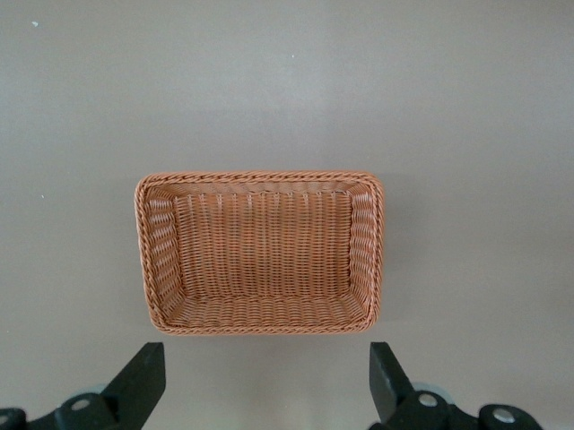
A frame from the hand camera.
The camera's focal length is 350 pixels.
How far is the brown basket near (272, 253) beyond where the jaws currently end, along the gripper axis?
Approx. 0.386 metres.

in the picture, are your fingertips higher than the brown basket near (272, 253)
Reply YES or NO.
NO.

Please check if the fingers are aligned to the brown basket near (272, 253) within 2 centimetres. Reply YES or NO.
NO.

